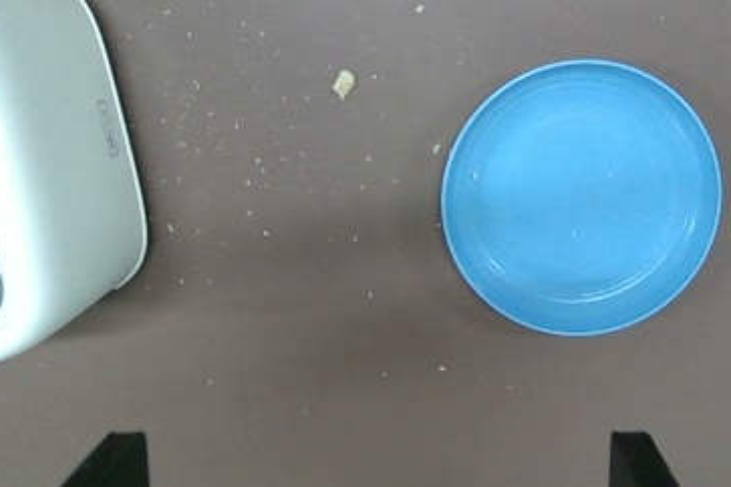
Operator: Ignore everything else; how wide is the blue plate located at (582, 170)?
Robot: Best guess: 197 millimetres.
